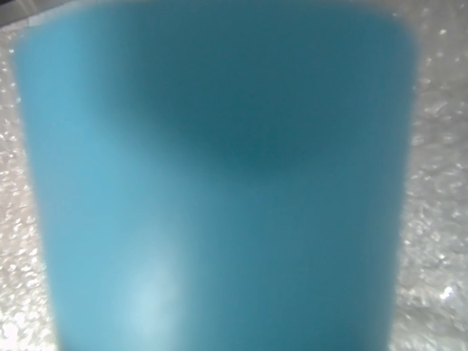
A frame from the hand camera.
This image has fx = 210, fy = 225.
The distance from the fingertips to the bubble wrap sheet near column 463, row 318 is four inches.
